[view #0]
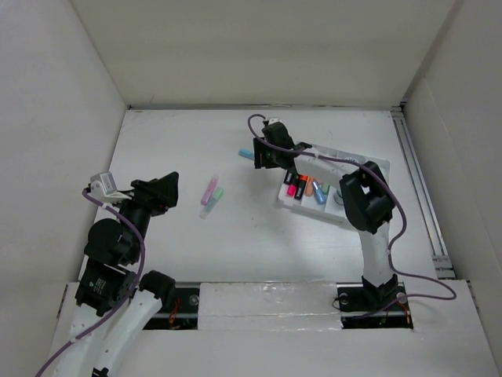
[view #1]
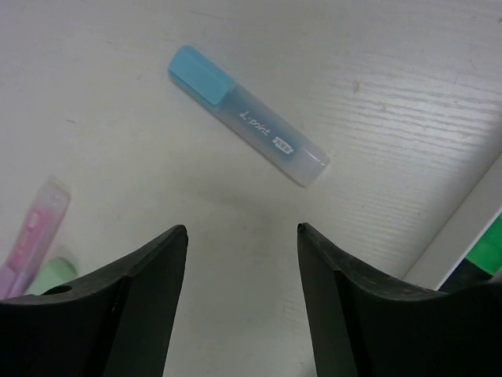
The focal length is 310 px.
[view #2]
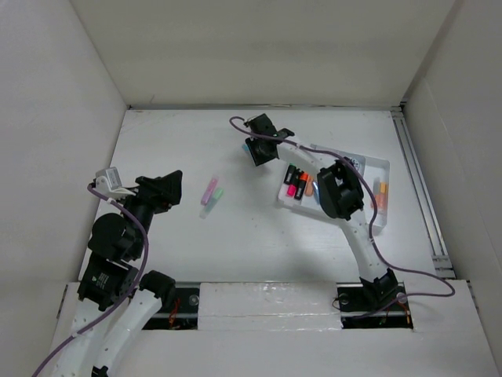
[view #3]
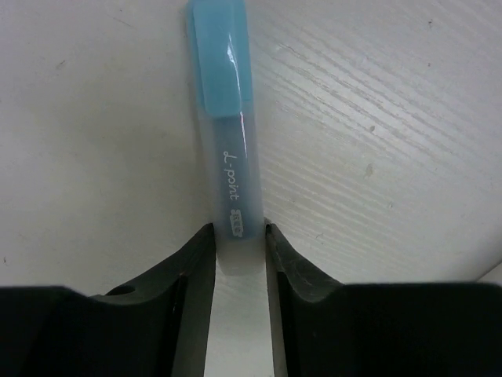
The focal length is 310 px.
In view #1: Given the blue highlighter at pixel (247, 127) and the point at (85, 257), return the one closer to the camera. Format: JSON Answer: {"result": "blue highlighter at pixel (247, 127)"}
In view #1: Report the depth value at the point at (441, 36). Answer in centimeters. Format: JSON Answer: {"result_cm": 16.9}
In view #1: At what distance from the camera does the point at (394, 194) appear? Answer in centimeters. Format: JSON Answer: {"result_cm": 18.2}
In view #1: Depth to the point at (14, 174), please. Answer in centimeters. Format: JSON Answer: {"result_cm": 24.9}
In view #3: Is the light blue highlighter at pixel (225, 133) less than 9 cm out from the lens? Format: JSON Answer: {"result": false}
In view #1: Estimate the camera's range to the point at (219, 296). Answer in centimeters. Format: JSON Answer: {"result_cm": 21.6}
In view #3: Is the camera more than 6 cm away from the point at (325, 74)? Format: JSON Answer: {"result": true}
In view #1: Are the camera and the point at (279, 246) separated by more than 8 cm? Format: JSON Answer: {"result": true}
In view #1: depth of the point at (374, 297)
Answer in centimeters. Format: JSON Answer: {"result_cm": 6.0}
